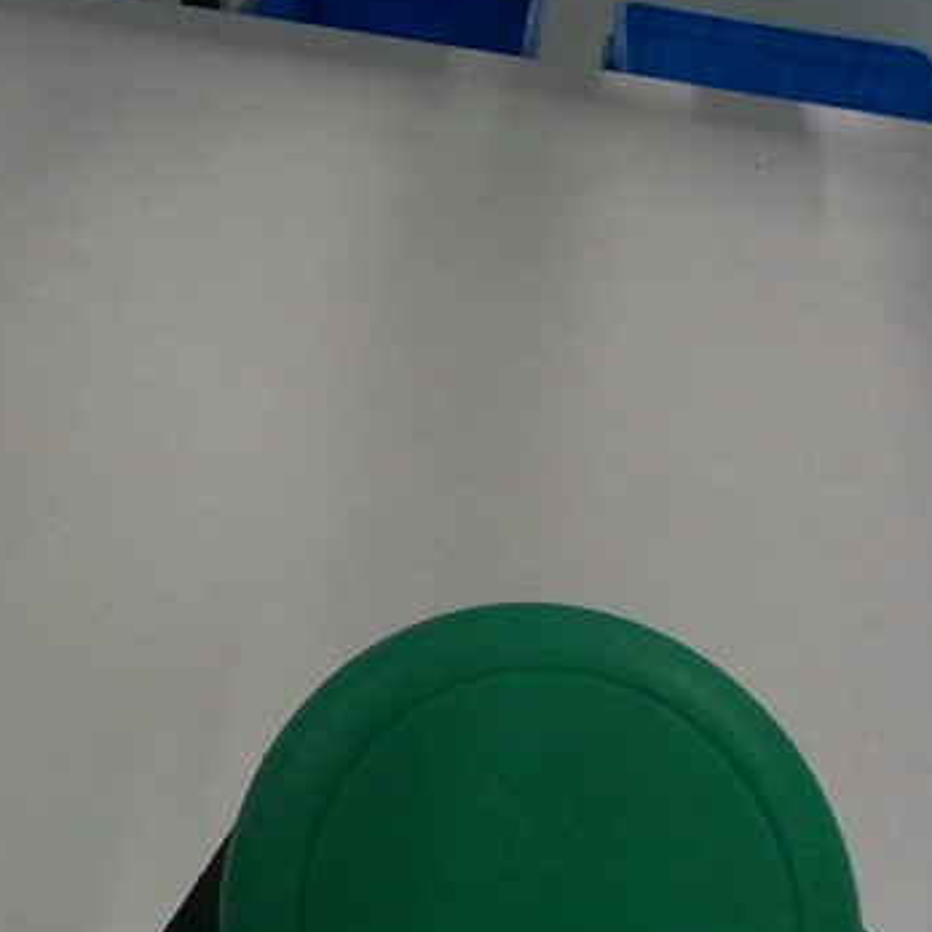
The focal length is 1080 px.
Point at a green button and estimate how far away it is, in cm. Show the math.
Position in the image: (539, 895)
Edge pixels: (228, 871), (850, 871)
Apparent size = 850 - 228 = 622 px
Physical size ≈ 3.8 cm
Depth = focal length * physical size / apparent size = 1080 * 3.8 / 622 = 6.6 cm
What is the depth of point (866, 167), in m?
0.52
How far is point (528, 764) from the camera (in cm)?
6.6
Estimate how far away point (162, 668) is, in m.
0.31
